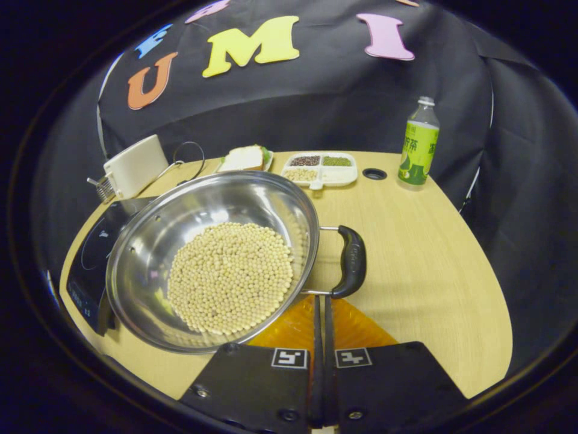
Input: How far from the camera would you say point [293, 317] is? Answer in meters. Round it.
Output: It's roughly 0.11 meters from the lens.
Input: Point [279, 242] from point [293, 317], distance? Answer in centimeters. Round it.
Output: That's roughly 14 centimeters.
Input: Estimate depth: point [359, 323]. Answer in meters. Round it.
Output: About 0.09 meters from the camera.
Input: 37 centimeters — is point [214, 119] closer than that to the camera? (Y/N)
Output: N
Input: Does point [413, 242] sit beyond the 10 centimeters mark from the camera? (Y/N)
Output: Y
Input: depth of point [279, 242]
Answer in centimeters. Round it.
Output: The camera is 24 centimeters from point [279, 242].
